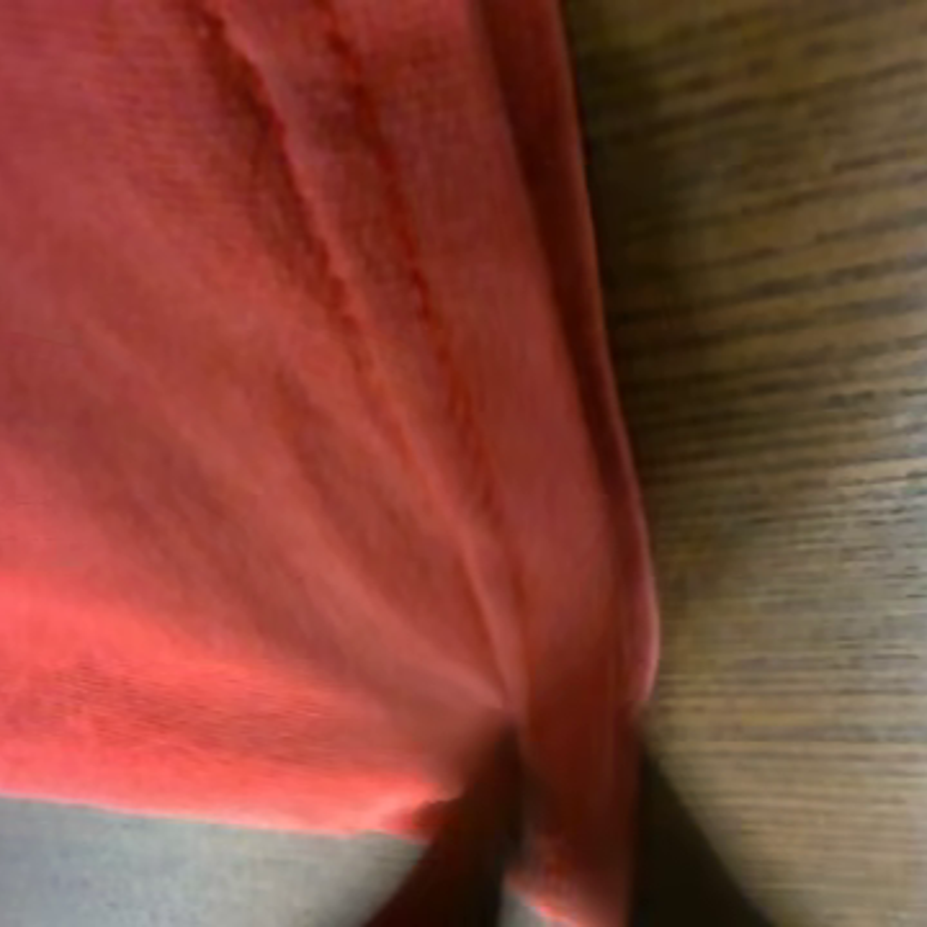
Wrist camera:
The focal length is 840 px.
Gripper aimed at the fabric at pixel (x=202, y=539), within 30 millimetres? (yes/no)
no
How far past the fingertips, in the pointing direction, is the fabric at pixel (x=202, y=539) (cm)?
0.9 centimetres forward.
